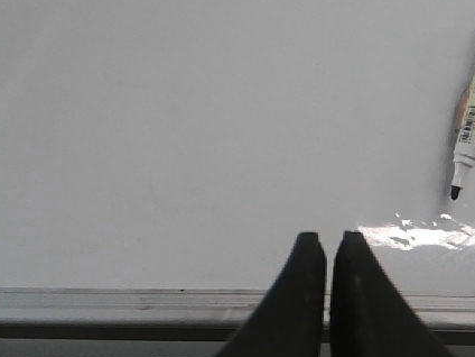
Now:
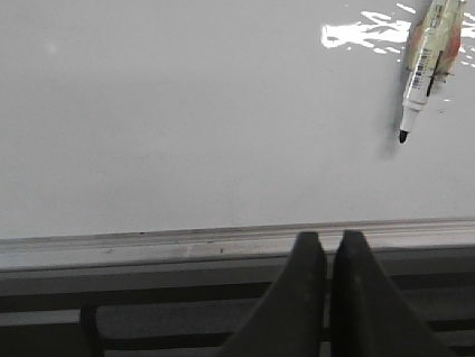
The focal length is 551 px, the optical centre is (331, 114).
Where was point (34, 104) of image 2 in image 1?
[99, 151]
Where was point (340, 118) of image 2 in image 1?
[389, 178]
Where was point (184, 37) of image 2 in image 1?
[246, 97]
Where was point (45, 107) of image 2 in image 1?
[109, 154]
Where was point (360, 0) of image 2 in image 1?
[409, 71]
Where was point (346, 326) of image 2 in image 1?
on the gripper
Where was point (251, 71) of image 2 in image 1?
[305, 129]
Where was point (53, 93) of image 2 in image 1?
[119, 141]
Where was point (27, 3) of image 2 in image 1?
[113, 63]
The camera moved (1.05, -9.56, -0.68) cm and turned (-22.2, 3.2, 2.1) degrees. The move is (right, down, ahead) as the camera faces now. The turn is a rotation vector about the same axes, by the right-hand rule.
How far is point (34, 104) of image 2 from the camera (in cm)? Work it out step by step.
Match in image 1: (99, 151)
Lens distortion: small
Without the rotation = (99, 151) rotated by (22.2, -3.2, -2.1) degrees = (47, -61)
Shift in y = -61 − 104 = -165 px
Pixels from centre = -61 − 114 = -175 px
Depth = (focal length × move down − pixels from centre × move ahead) / shift = (551 × (-9.56) − (-175) × (-0.68)) / (-165) = (-5267.56 − 119) / (-165) = -5386.56 / (-165) = 32.6 cm
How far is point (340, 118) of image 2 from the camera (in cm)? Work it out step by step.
Match in image 1: (389, 178)
Lens distortion: small
Without the rotation = (389, 178) rotated by (22.2, -3.2, -2.1) degrees = (357, -41)
Shift in y = -41 − 118 = -159 px
Pixels from centre = -41 − 114 = -155 px
Depth = (focal length × move down − pixels from centre × move ahead) / shift = (551 × (-9.56) − (-155) × (-0.68)) / (-159) = (-5267.56 − 105.4) / (-159) = -5372.96 / (-159) = 33.8 cm
